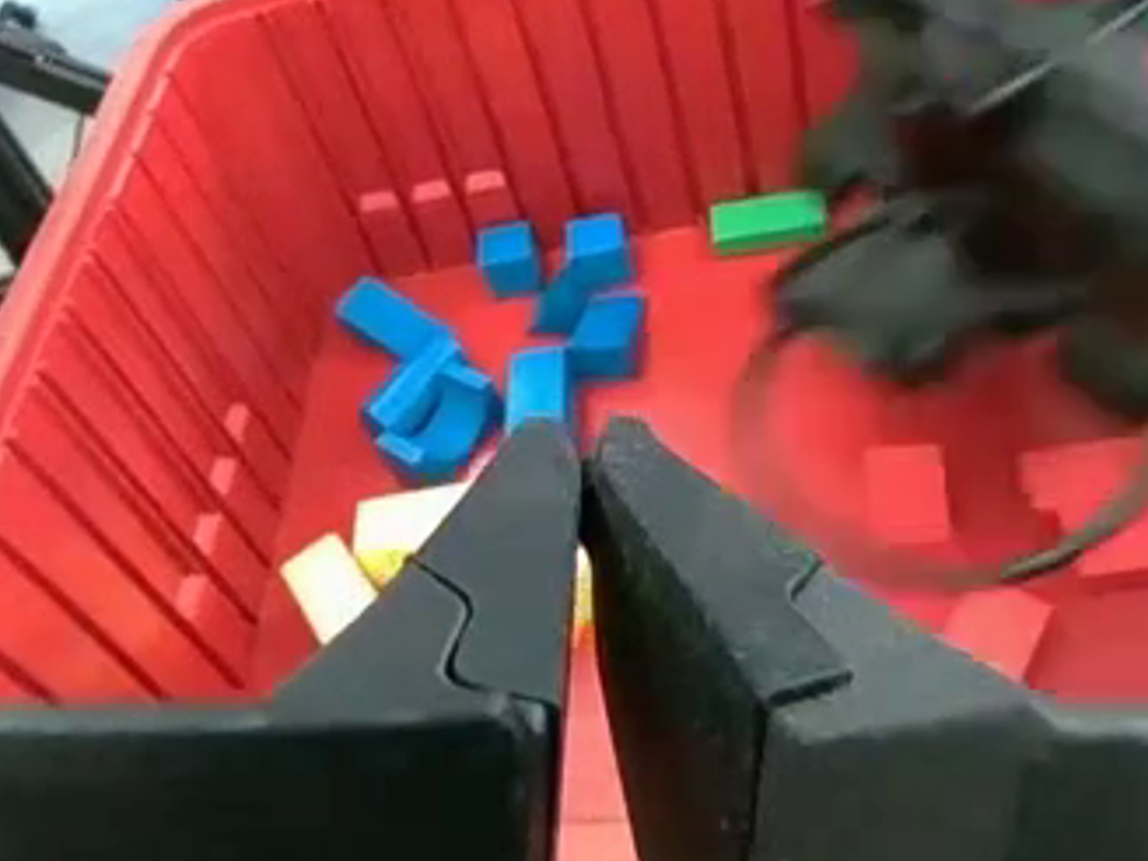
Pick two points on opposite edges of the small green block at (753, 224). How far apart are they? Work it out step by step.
Physical span ≈ 5.2 cm
Edge pixels: (713, 233), (827, 210)
Apparent span = √((827 − 713)² + (233 − 210)²) = 116 px
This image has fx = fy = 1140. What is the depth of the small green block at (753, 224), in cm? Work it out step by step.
Distance = focal length × physical span / apparent span = 1140 × 5.2 / 116 = 51.1 cm
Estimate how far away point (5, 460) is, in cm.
33.6
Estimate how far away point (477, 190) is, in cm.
52.6
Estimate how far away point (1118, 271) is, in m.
0.342
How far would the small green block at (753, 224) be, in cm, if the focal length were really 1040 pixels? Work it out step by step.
Distance = focal length × physical span / apparent span = 1040 × 5.2 / 116 = 46.6 cm
